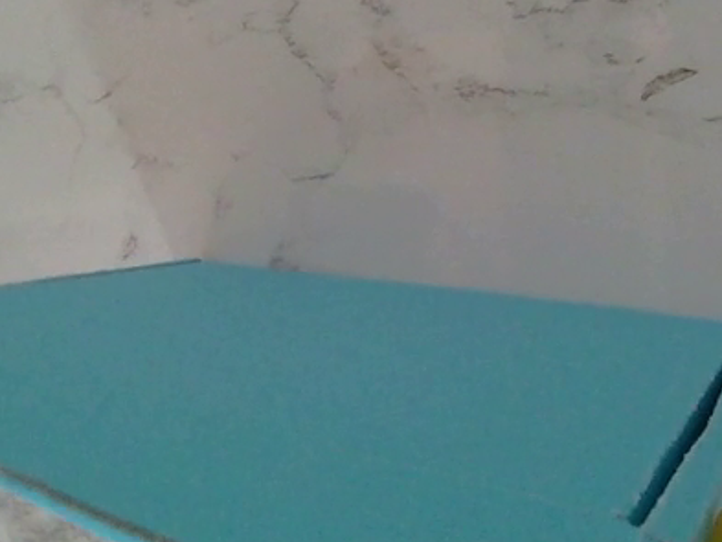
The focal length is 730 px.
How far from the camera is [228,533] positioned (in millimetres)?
78

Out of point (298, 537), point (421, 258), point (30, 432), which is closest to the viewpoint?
point (298, 537)

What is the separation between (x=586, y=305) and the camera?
8.07 inches

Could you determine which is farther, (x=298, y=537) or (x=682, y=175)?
(x=682, y=175)

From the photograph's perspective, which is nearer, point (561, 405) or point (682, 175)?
point (561, 405)

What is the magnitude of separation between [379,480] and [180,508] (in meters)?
0.024

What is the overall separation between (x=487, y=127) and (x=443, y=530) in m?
0.166

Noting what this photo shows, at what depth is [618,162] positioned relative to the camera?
8.02 inches

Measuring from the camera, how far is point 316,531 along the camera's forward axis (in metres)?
0.079

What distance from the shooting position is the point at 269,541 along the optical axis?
77 mm

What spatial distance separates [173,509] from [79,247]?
0.279 m

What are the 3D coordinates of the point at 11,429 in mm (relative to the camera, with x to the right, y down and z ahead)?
(-53, 24, 108)

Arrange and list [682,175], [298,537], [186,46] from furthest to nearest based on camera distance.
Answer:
[186,46], [682,175], [298,537]

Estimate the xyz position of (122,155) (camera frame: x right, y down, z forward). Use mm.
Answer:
(-107, -52, 320)

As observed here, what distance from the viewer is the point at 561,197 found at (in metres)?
0.213

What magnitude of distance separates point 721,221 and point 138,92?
0.778 ft

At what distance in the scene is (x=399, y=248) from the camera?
0.796 ft

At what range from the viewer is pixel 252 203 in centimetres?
27.8

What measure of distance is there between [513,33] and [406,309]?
0.092 meters

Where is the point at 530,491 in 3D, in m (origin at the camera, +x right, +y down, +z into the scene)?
(0.021, 0.027, 0.089)

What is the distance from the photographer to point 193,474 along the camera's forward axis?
9.2 cm

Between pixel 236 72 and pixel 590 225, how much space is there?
151 mm

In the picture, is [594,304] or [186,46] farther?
[186,46]
